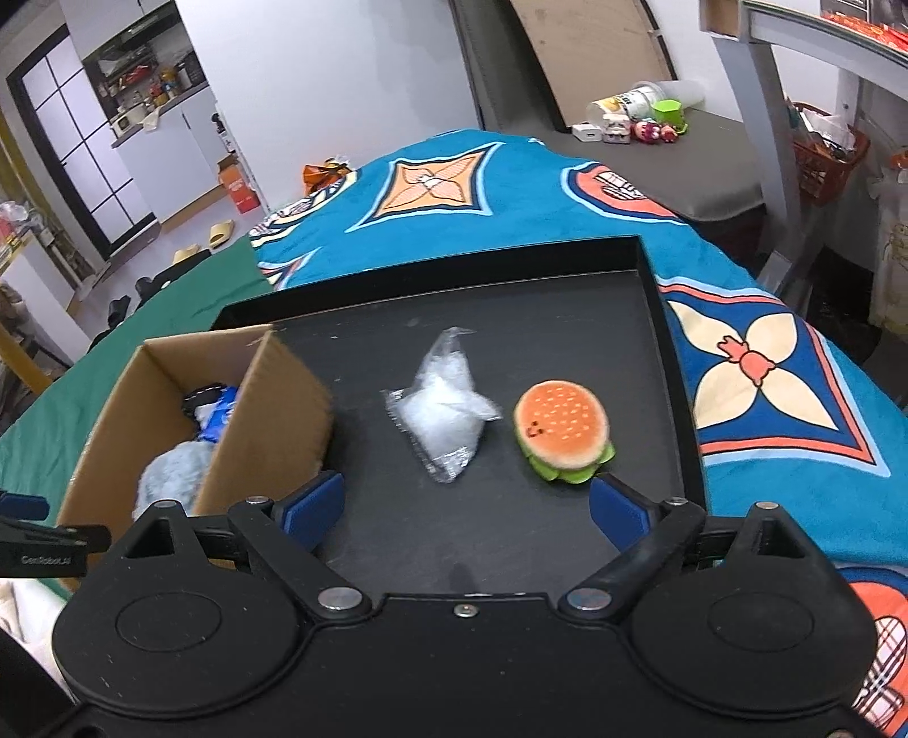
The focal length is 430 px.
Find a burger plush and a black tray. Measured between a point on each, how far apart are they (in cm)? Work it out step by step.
Burger plush: at (559, 419), depth ≈ 22.4 cm
Black tray: at (575, 311), depth ≈ 30.5 cm
Difference in the image plane ≈ 7.7 cm
Depth difference = 30.5 − 22.4 = 8.1 cm
Distance = √(difference in the image plane² + depth difference²) = √(7.7² + 8.1²) = 11.2 cm
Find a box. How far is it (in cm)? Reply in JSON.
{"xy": [244, 198], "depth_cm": 179.7}
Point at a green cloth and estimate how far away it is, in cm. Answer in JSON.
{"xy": [213, 282], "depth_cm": 51.8}
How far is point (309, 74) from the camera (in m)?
1.146
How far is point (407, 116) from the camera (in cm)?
140.0
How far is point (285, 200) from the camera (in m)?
1.490
